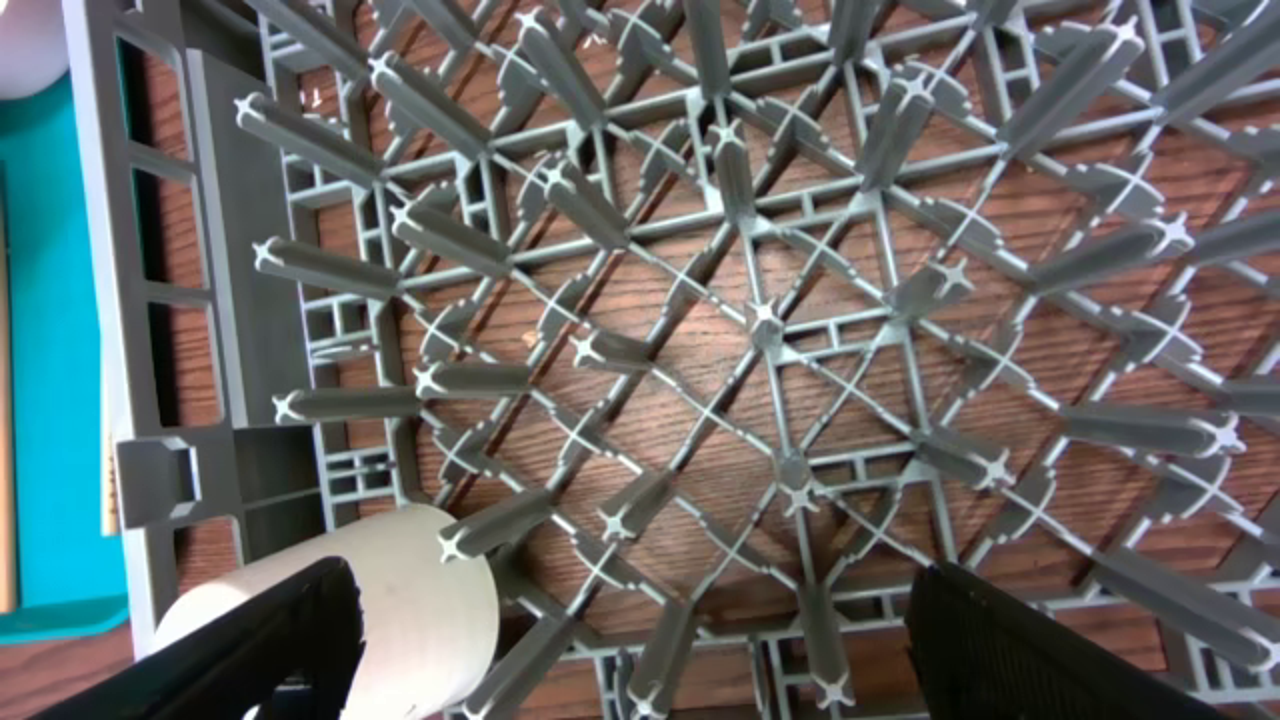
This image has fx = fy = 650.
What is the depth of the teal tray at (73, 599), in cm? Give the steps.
Physical span: about 29.4 cm
Edges: (63, 637), (64, 77)
Apparent span = sqrt((64 - 63)^2 + (637 - 77)^2) = 560 px
Distance = focal length * physical span / apparent span = 650 * 29.4 / 560 = 34.1 cm
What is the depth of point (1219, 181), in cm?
24.0
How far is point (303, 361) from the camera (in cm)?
29.8
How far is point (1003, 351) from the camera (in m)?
0.234
